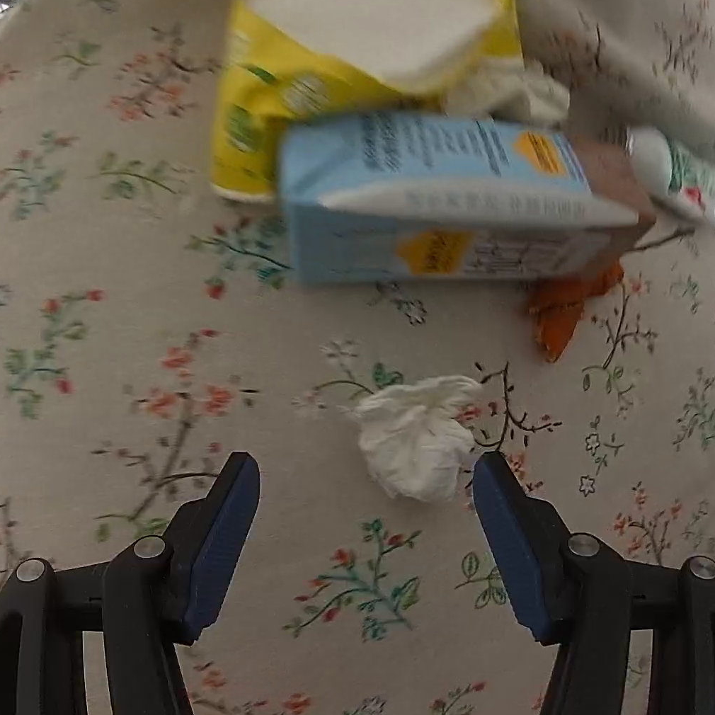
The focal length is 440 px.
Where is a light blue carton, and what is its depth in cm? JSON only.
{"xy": [453, 205], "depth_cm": 11.6}
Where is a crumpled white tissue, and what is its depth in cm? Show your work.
Location: (417, 435)
Opposite edges: (362, 454), (472, 432)
Apparent size = √((472 - 362)² + (454 - 432)²) = 112 px
True size ≈ 3.8 cm
Depth = focal length × true size / apparent size = 440 × 3.8 / 112 = 14.9 cm
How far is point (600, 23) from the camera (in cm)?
14.3
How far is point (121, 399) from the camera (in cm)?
13.5
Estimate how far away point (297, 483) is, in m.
0.144
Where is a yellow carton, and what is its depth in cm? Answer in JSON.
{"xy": [353, 56], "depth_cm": 9.9}
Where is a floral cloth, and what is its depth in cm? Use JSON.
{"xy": [98, 311], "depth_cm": 13.9}
